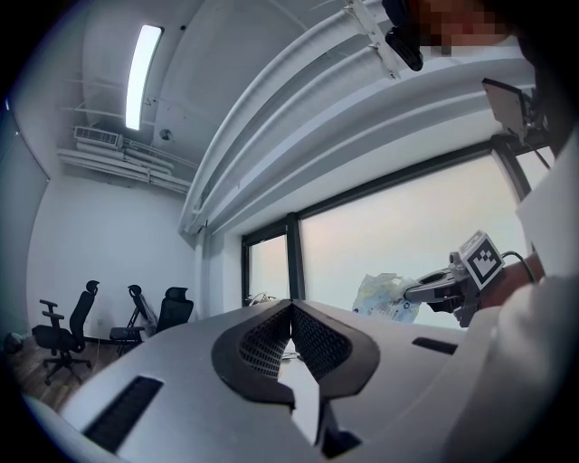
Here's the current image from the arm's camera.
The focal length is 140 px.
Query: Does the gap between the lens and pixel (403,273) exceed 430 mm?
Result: Yes
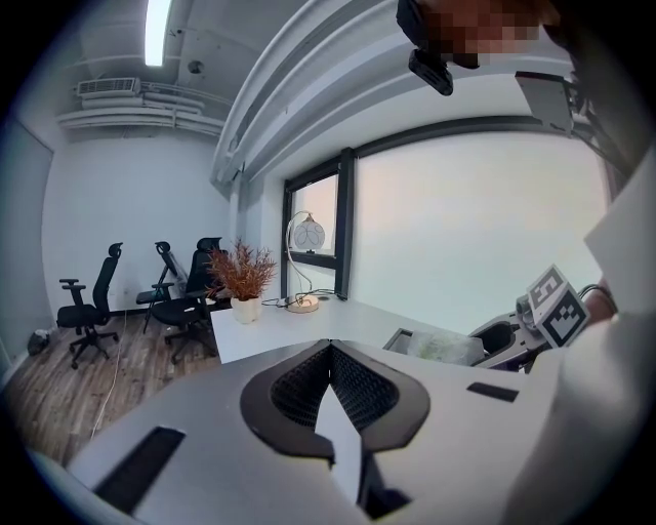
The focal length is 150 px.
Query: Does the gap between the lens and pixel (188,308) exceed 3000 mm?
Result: No
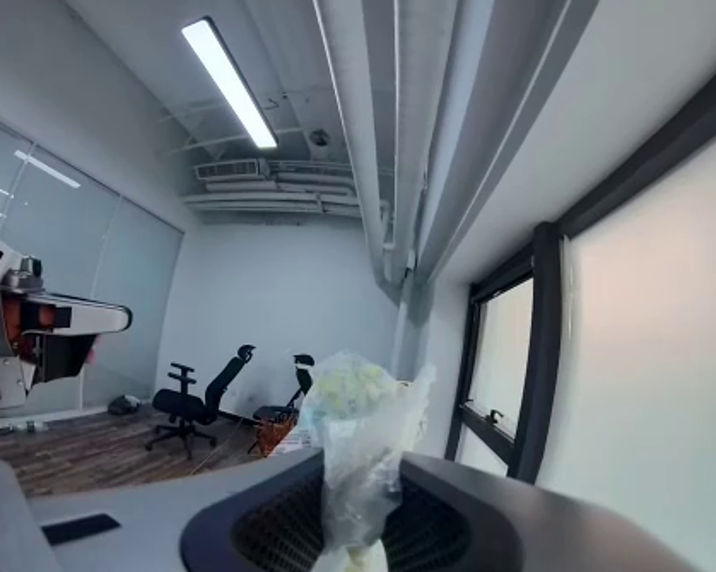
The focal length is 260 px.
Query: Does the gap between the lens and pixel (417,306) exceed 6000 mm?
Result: No
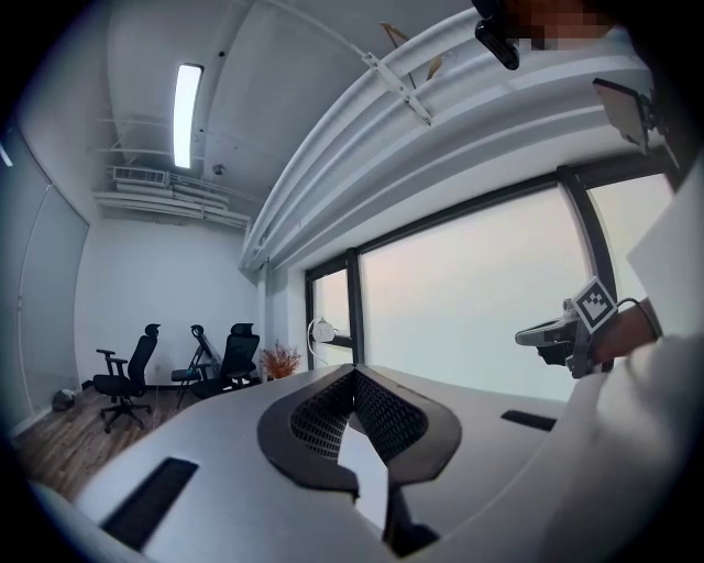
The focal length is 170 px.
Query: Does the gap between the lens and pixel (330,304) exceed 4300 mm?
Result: No
